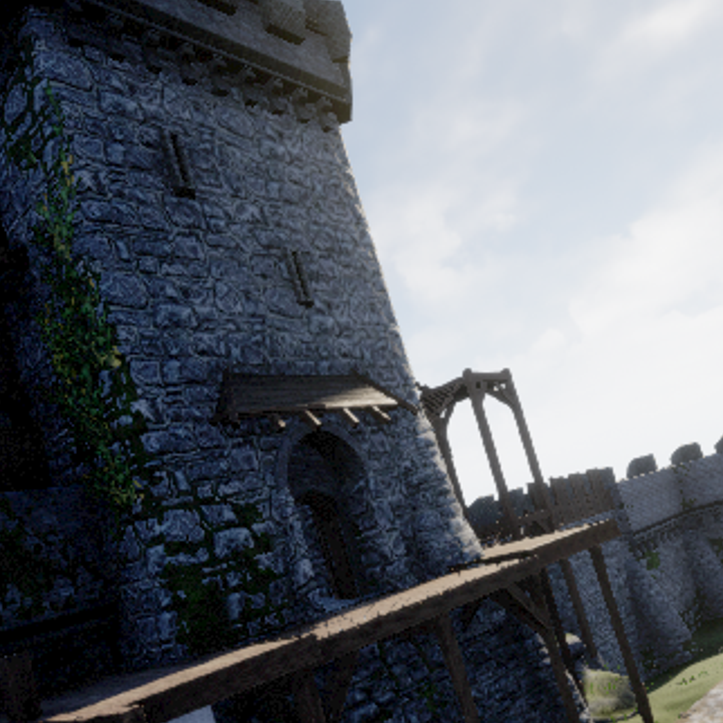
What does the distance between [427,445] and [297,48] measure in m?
11.8

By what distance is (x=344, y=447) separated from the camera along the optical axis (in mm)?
17976

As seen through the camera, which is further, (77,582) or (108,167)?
(108,167)

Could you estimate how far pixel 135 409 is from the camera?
45.1 feet

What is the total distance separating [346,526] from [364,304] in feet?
20.9

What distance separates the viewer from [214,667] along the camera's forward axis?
32.2ft

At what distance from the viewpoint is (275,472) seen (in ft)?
51.5

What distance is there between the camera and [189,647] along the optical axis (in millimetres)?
12537

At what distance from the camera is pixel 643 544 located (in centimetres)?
3732

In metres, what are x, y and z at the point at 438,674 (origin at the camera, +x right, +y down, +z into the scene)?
(1.84, 7.48, 16.41)

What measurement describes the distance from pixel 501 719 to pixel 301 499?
7317 millimetres

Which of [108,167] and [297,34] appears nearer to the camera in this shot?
[108,167]

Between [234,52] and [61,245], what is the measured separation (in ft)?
25.7

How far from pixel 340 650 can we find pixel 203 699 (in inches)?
117

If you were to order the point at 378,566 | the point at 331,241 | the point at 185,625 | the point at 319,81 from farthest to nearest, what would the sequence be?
the point at 319,81 → the point at 331,241 → the point at 378,566 → the point at 185,625

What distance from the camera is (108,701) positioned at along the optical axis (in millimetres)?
9032

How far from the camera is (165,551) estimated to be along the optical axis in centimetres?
1299

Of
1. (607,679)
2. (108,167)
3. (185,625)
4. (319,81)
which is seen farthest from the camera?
(607,679)

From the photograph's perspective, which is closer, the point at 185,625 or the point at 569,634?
the point at 185,625

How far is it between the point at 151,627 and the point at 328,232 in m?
11.9

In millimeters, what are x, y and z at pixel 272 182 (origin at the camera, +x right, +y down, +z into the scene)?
(-2423, -4493, 19661)

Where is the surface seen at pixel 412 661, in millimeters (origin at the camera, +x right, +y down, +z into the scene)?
(1163, 6974, 15975)

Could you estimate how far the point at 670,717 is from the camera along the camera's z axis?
21.6m
